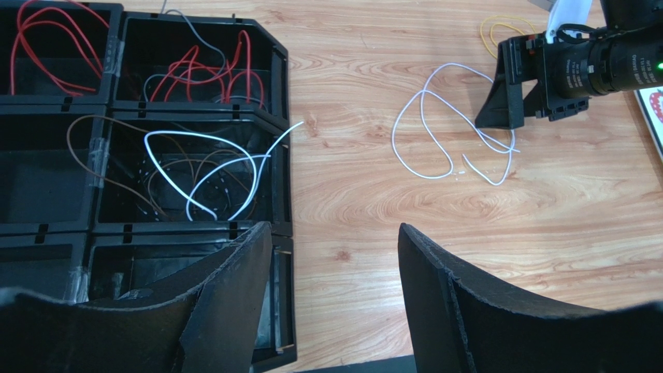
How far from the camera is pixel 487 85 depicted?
505 mm

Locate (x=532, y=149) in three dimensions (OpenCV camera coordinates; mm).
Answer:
(284, -58, 483)

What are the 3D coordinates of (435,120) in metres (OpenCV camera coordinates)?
(0.140, -0.097, 0.471)

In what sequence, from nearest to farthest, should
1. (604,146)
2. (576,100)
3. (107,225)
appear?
(107,225)
(576,100)
(604,146)

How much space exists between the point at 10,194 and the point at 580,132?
0.741 metres

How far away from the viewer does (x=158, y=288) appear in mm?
76

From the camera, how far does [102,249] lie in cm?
29.0

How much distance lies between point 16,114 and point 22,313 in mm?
379

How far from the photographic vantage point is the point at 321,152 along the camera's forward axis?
1.408 ft

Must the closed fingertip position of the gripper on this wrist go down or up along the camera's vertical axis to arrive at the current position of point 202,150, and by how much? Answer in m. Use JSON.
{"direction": "up", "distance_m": 0.065}

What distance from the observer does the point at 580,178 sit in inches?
18.92

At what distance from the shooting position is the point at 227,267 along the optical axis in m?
0.091

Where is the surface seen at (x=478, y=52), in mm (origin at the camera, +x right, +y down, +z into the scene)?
(223, -215, 522)

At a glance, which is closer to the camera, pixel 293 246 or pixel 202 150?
pixel 293 246

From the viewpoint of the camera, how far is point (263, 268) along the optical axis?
0.422 ft

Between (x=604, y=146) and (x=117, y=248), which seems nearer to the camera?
(x=117, y=248)

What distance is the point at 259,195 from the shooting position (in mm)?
387

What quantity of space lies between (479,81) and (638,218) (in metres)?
0.299

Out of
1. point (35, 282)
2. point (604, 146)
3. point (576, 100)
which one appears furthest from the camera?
point (604, 146)

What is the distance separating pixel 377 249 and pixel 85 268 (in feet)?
0.938

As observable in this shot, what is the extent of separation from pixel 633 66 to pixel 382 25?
1.041 feet

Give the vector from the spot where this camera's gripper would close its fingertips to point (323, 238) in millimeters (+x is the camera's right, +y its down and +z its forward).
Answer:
(-14, 38, 247)

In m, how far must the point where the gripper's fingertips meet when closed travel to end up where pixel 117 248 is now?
0.239

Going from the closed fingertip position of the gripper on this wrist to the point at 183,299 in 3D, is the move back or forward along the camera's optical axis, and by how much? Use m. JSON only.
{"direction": "back", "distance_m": 0.082}

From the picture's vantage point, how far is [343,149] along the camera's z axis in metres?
0.435

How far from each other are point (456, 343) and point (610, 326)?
0.144ft
